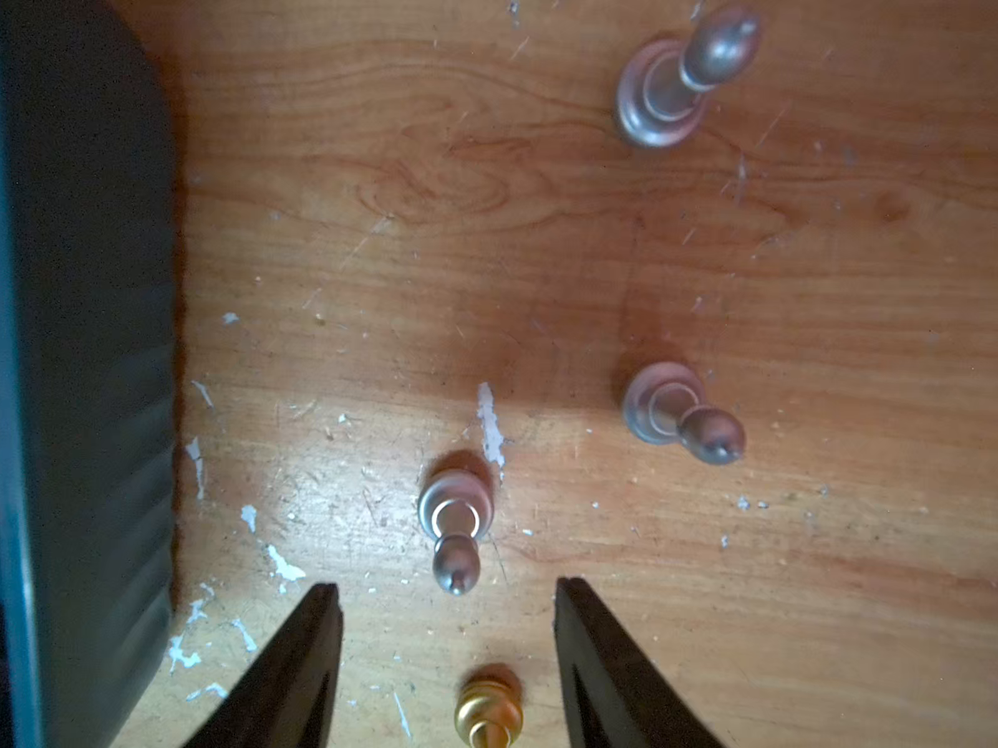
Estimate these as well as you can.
gripper approach offset of the silver pawn at pixel (453, 518): 1.4in
wrist-cam fingertip alignment to the gold pawn at pixel (487, 713): 0.6in right; 3.5in down
the gold pawn at pixel (487, 713) z-depth: 6.1in
